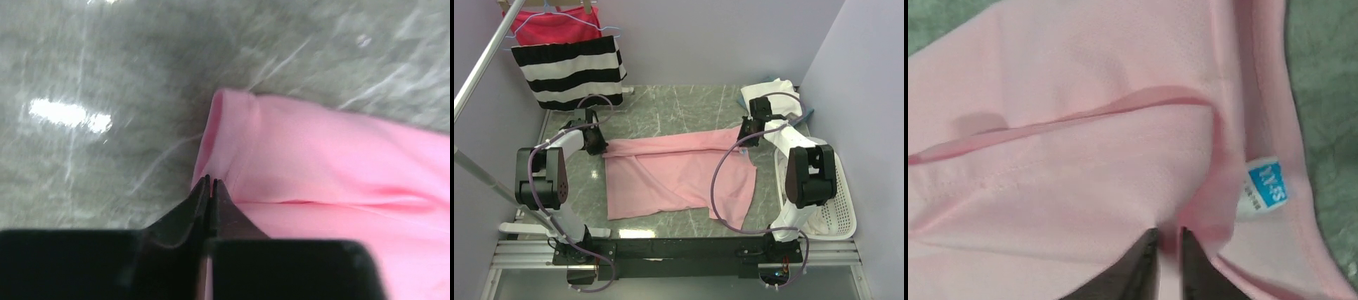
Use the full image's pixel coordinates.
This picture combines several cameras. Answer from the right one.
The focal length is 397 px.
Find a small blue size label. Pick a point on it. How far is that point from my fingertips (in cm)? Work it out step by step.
Where the fingertips would meet: at (1168, 239), depth ≈ 14.9 cm
Small blue size label: at (1265, 183), depth ≈ 17.6 cm
Forward = object depth − fingertip depth = 17.6 − 14.9 = 2.7 cm
Right of the fingertips ≈ 4.2 cm
Down from the fingertips ≈ -2.1 cm
Straight-line distance = √(forward² + right² + down²) = √(2.7² + 4.2² + (-2.1)²) = 5.4 cm
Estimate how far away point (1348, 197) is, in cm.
17.7
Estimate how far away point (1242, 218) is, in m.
0.194
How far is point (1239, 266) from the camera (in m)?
0.207
